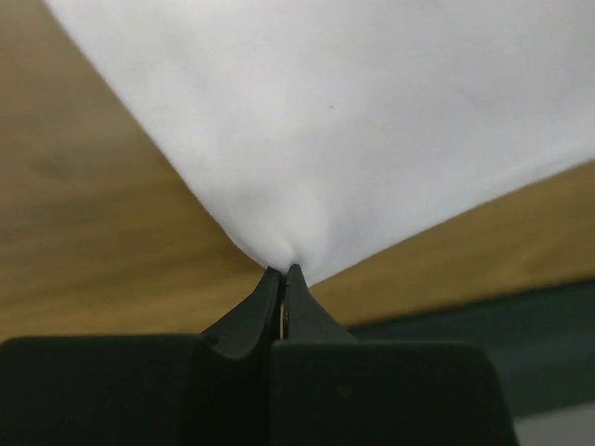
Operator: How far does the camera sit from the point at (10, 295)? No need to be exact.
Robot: I'd estimate 0.15 meters.
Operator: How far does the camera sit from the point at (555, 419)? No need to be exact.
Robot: I'd estimate 0.30 meters.
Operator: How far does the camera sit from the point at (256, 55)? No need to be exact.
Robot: I'd estimate 0.12 meters.
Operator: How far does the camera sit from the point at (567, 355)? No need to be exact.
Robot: I'd estimate 0.25 meters.
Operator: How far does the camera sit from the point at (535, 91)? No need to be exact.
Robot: I'd estimate 0.15 meters.
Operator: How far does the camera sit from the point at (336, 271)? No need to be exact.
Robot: I'd estimate 0.18 meters.
